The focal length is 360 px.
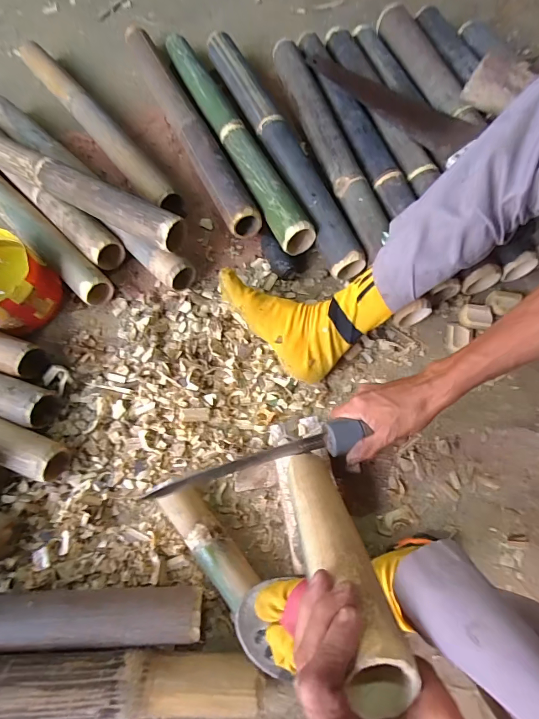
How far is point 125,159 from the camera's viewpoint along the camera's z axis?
660 millimetres

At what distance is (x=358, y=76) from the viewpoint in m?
0.699

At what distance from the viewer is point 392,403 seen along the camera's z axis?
37.8 centimetres

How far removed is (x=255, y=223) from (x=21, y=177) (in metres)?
0.406

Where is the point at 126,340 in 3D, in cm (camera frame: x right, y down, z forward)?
(-23.2, -3.2, 58.9)

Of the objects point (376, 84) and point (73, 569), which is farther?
point (376, 84)

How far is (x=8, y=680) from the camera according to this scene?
350 millimetres

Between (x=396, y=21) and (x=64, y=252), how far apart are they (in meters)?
0.802

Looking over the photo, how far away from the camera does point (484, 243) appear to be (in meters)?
0.426

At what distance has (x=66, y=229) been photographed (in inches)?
24.14

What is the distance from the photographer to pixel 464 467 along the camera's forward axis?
493mm

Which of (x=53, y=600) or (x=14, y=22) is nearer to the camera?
(x=53, y=600)

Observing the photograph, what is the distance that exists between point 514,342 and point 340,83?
63.7 cm

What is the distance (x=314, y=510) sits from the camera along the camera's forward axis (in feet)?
1.014

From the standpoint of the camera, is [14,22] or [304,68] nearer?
[304,68]

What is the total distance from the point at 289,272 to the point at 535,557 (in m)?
0.512

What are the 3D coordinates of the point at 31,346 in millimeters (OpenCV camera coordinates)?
(-357, -19, 543)

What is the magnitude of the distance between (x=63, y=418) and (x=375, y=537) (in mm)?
474

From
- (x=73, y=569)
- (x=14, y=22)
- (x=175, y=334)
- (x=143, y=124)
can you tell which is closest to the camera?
(x=73, y=569)

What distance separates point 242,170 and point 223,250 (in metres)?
0.146

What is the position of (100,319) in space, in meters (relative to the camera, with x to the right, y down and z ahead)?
(-0.285, -0.068, 0.610)

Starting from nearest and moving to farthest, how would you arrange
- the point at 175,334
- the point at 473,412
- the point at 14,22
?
1. the point at 473,412
2. the point at 175,334
3. the point at 14,22

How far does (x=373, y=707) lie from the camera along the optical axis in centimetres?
19.9
